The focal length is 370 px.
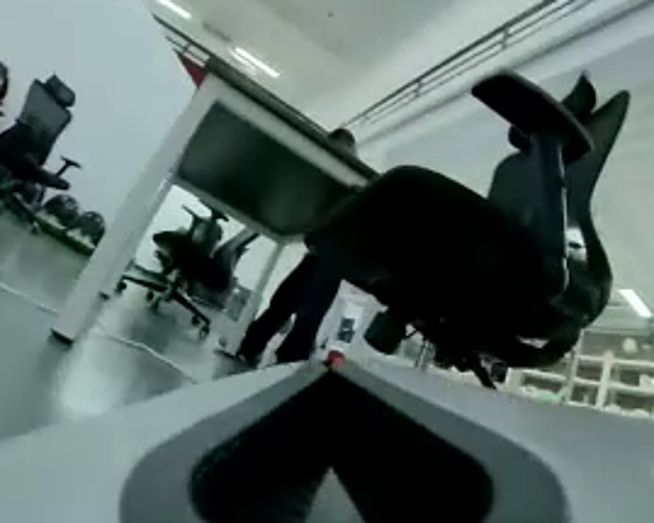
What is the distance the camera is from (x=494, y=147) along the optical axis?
3.300 m

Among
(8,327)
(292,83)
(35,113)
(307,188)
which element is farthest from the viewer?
(292,83)

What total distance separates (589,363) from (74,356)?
7450 millimetres

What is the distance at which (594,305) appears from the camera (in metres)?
0.579

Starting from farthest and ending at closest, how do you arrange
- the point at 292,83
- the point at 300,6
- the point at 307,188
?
the point at 292,83, the point at 300,6, the point at 307,188

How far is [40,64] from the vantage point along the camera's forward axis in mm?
2814

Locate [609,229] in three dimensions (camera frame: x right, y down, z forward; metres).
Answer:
(3.381, -0.252, 3.805)

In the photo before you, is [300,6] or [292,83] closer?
[300,6]

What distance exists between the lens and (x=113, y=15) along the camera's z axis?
10.528ft

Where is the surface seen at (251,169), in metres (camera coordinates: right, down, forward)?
(-0.271, -0.327, 1.264)

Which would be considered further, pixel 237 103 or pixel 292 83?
pixel 292 83

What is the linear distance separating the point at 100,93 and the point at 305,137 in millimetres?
3532

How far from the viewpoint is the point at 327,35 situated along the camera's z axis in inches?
262.37

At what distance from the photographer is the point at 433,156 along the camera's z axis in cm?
361.4

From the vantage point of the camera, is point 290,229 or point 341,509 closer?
point 341,509

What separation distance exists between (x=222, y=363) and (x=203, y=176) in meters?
0.840

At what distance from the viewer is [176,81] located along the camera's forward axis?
12.050 feet

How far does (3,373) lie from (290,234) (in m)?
1.697

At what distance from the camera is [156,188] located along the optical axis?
800mm

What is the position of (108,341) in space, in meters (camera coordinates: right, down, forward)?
(-0.592, 0.238, 0.927)

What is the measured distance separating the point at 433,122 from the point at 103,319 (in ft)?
10.059

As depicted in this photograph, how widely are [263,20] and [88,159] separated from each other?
5.683 metres

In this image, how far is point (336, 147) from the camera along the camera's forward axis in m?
0.987
